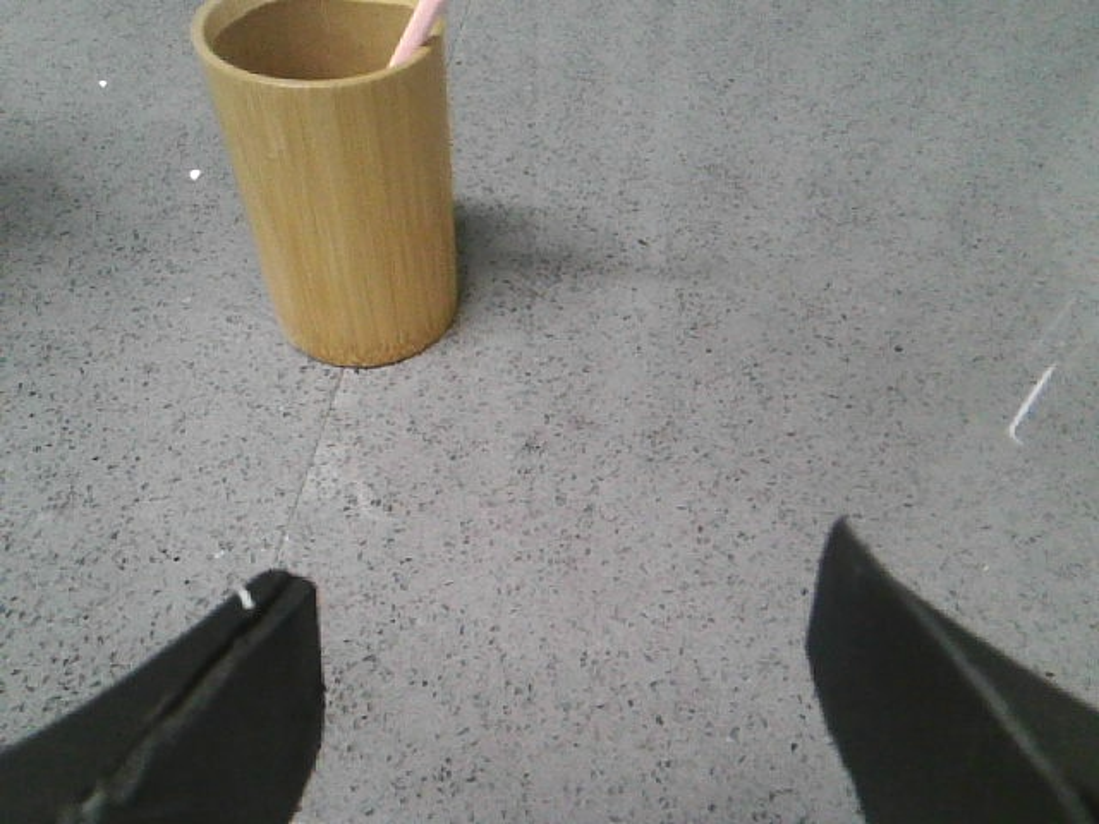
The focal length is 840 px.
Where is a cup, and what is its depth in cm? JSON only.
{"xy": [337, 138], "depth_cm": 27.5}
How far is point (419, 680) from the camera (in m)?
0.276
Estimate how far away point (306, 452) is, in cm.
33.2
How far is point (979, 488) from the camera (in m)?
0.328
